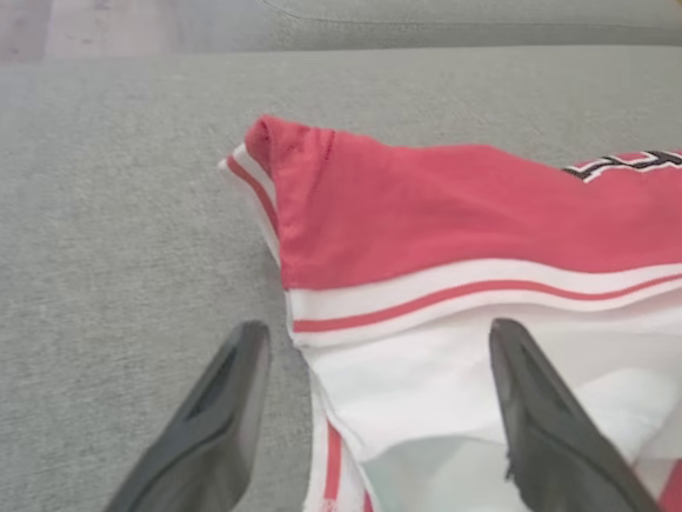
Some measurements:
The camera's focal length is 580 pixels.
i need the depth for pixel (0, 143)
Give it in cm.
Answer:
Close to 25.2 cm.
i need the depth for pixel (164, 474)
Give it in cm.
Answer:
Close to 7.1 cm.
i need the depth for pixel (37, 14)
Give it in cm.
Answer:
Close to 126.9 cm.
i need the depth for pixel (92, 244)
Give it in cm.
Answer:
Close to 20.6 cm.
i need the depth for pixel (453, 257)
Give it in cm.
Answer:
Close to 18.1 cm.
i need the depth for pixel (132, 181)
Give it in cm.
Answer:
Close to 23.4 cm.
